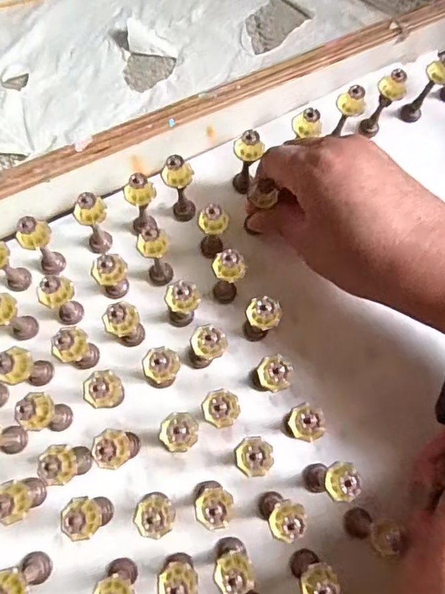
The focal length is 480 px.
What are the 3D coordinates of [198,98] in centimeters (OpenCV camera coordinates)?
(-1.6, -12.8, 30.7)

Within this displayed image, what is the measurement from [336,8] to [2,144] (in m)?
0.288

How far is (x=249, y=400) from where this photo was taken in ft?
0.949

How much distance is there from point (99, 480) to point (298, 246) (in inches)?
6.87

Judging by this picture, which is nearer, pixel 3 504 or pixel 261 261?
pixel 3 504

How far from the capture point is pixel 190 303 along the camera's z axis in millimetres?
260

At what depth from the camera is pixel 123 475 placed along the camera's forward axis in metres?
0.273

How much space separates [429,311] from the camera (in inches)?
9.06

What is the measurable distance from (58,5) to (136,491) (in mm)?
373

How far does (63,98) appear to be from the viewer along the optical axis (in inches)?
14.19

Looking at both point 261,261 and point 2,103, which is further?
point 2,103

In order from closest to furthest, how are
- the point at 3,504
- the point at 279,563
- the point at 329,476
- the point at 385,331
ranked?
the point at 3,504 → the point at 329,476 → the point at 279,563 → the point at 385,331

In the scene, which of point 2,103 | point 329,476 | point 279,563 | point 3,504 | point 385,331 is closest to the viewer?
point 3,504

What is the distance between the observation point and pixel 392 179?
23.8 centimetres

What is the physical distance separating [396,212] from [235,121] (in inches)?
5.65

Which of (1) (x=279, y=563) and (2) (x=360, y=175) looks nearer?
(2) (x=360, y=175)

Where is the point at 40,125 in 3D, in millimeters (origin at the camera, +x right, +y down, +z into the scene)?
(-135, -127, 353)

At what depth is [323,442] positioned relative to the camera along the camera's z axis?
28.5cm

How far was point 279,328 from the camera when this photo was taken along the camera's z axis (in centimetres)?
30.5

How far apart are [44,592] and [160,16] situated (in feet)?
1.350

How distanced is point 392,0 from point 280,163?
25.2 cm

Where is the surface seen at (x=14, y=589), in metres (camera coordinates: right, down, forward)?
(-0.094, 0.131, 0.214)

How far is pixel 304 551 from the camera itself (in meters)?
0.266
